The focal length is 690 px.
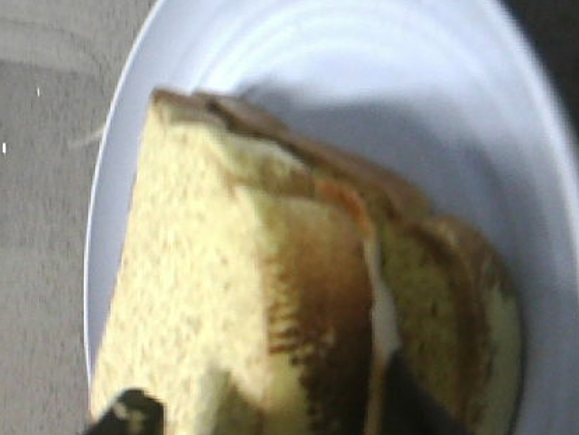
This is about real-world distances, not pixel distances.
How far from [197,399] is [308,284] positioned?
3.1 cm

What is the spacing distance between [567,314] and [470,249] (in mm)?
22

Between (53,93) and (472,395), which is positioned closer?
(472,395)

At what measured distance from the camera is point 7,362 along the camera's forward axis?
46.4 cm

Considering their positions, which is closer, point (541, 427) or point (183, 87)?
point (541, 427)

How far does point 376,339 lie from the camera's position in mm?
117

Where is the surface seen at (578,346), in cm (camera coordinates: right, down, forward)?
(5.4, 2.4, 13.2)

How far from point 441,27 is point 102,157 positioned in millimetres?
156

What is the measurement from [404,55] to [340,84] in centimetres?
2.9

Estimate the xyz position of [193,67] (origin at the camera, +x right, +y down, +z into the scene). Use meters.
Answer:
(-0.034, -0.052, 0.242)

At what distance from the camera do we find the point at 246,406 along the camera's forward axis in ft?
0.359

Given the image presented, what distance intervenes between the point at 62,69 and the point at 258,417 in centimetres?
33.7

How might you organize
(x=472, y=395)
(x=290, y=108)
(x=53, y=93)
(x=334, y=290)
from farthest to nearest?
(x=53, y=93)
(x=290, y=108)
(x=472, y=395)
(x=334, y=290)

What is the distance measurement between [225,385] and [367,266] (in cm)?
3.2

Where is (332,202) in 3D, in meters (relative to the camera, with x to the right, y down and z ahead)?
(0.009, -0.003, 0.139)

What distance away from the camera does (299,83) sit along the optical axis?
0.218 metres

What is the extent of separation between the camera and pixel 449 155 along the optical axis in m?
0.171

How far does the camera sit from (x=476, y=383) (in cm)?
13.4

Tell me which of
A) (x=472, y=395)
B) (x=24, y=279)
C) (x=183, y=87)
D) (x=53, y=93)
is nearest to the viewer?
(x=472, y=395)

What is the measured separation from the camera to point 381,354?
0.385 ft

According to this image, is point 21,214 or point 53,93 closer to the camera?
point 53,93

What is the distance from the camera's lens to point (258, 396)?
4.26 inches

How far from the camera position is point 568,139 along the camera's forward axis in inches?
4.83
